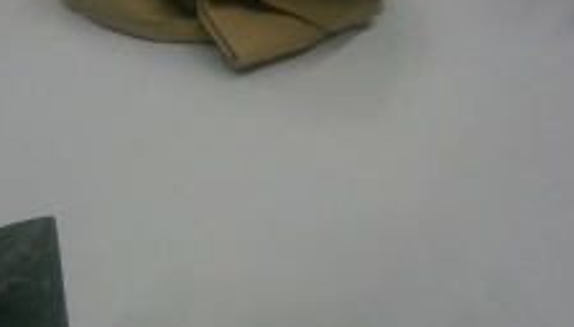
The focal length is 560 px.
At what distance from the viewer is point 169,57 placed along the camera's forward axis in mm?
265

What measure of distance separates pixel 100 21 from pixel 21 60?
43 millimetres

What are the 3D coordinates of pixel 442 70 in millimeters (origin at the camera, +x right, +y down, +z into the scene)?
(72, -42, 261)

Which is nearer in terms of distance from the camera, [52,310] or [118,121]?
[52,310]

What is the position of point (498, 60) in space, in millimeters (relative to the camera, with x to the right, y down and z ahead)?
(100, -48, 267)

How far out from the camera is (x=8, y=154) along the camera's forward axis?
21.7 centimetres

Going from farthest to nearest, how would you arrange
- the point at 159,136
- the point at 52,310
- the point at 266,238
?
1. the point at 159,136
2. the point at 266,238
3. the point at 52,310

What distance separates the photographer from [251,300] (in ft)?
0.554

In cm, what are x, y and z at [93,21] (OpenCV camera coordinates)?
(-9.9, -7.1, 29.0)

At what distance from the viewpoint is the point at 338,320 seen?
0.164m

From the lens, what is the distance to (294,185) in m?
0.206

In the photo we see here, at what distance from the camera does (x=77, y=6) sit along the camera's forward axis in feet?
0.961

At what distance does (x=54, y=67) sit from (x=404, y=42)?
166 millimetres

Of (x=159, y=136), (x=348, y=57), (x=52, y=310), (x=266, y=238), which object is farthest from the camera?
(x=348, y=57)

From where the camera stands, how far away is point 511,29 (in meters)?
0.288

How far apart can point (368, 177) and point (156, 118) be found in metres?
0.091

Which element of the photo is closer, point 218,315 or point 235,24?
point 218,315

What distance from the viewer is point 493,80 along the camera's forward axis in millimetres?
256

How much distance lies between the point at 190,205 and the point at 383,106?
0.314ft

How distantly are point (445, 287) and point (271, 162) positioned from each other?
80 mm

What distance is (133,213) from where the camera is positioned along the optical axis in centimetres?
19.5

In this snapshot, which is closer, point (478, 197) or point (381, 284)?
point (381, 284)

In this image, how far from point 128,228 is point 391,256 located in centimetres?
9.0
